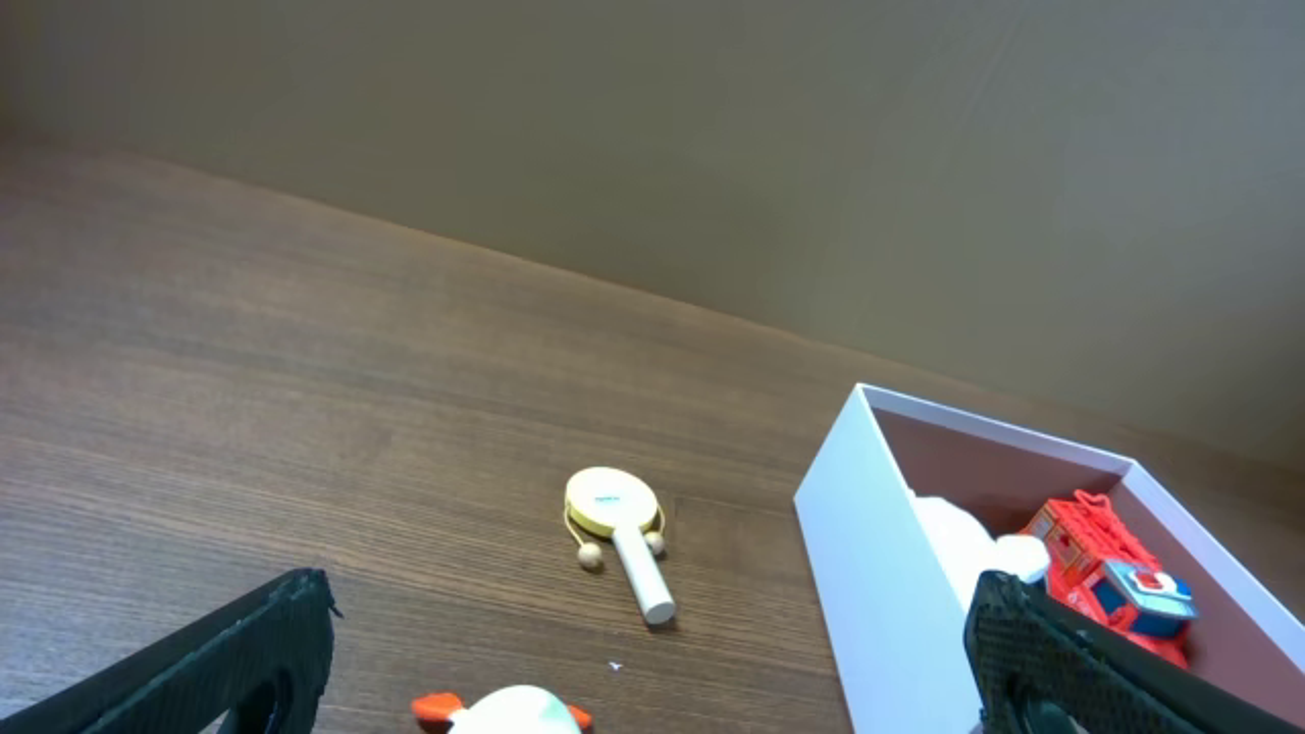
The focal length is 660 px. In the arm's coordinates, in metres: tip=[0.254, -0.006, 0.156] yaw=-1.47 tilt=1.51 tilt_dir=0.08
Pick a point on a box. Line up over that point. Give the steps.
Box: pixel (900, 421)
Spot straight below the gripper: below the image
Gap right in the image ~ 0.173 m
Gap up in the image ~ 0.246 m
Image right, in the arm's axes = (cos(yaw), sin(yaw)) = (cos(-1.47), sin(-1.47)) = (0.101, -0.995)
Image up, in the arm's axes = (-sin(yaw), cos(yaw)) = (0.995, 0.101)
Move = gap right * image right + gap up * image up = 0.173 * (0.101, -0.995) + 0.246 * (0.995, 0.101) = (0.262, -0.147) m
Target = tip + move = (0.254, -0.006) + (0.262, -0.147) = (0.516, -0.153) m
Length of the move = sqrt(0.262**2 + (-0.147)**2) = 0.300 m
Lined up to begin with (within 0.02 m)? 0.300 >= 0.02, so no
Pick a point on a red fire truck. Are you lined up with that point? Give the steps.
Red fire truck: pixel (1108, 582)
Spot straight below the gripper: below the image
Gap right in the image ~ 0.277 m
Gap up in the image ~ 0.172 m
Image right, in the arm's axes = (cos(yaw), sin(yaw)) = (cos(-1.47), sin(-1.47)) = (0.101, -0.995)
Image up, in the arm's axes = (-sin(yaw), cos(yaw)) = (0.995, 0.101)
Move = gap right * image right + gap up * image up = 0.277 * (0.101, -0.995) + 0.172 * (0.995, 0.101) = (0.199, -0.258) m
Target = tip + move = (0.254, -0.006) + (0.199, -0.258) = (0.453, -0.264) m
Length of the move = sqrt(0.199**2 + (-0.258)**2) = 0.326 m
Lined up (within 0.02 m)? 0.326 >= 0.02, so no
